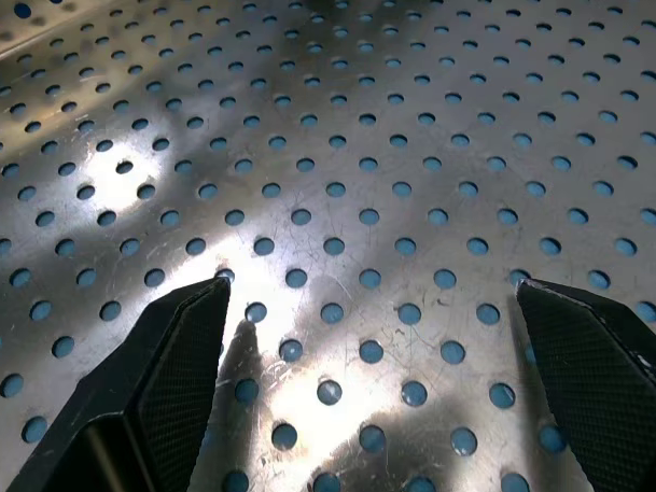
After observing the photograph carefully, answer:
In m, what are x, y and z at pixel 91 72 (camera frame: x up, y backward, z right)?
(0.075, -0.181, -0.103)

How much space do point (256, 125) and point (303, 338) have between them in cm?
8.4

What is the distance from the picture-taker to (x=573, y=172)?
140 millimetres

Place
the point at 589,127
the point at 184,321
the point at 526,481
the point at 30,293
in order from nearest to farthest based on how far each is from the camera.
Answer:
1. the point at 184,321
2. the point at 526,481
3. the point at 30,293
4. the point at 589,127

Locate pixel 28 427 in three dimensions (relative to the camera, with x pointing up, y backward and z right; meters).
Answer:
(-0.047, -0.106, -0.077)

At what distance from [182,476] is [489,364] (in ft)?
0.258

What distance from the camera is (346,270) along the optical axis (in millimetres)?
126

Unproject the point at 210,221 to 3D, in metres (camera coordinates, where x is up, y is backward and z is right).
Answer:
(0.008, -0.136, -0.038)

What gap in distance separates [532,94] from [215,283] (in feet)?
0.454

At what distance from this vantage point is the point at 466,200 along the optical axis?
0.136m

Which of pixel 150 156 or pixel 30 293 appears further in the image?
pixel 150 156

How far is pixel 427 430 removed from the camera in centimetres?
10.4

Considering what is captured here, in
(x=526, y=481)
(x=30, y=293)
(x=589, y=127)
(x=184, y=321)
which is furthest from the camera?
(x=589, y=127)

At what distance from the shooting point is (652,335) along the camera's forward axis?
7.0 cm

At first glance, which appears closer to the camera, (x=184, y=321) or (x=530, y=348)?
(x=184, y=321)

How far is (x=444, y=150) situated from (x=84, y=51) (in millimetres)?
164

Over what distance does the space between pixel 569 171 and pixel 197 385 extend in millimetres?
132

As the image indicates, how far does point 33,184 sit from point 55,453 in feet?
0.423

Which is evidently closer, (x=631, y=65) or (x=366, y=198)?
(x=366, y=198)

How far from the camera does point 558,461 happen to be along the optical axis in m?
0.100

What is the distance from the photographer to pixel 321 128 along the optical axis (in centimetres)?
15.5

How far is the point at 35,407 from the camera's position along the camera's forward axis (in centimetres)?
10.8

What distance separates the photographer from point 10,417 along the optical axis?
0.348 ft
